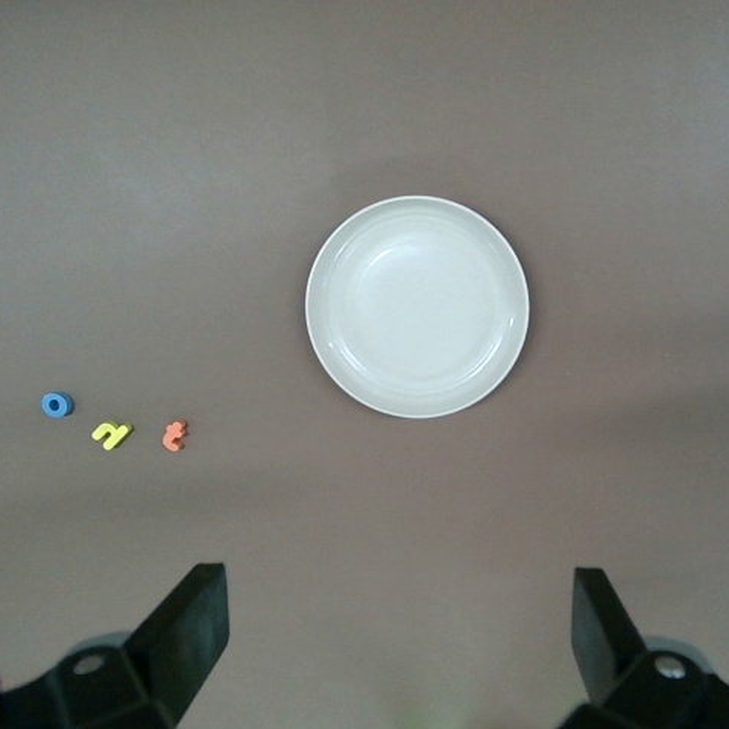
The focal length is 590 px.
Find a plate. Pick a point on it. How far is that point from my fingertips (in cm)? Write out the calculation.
Where the fingertips would meet: at (405, 580), depth ≈ 16.4 cm
Plate: at (418, 289), depth ≈ 53.6 cm
Forward = object depth - fingertip depth = 53.6 - 16.4 = 37.2 cm
Right of the fingertips ≈ -1.3 cm
Down from the fingertips ≈ -13.0 cm
Distance = √(forward² + right² + down²) = √(37.2² + (-1.3)² + (-13.0)²) = 39.4 cm
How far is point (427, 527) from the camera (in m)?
0.596
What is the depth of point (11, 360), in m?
0.568
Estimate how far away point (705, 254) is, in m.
0.523
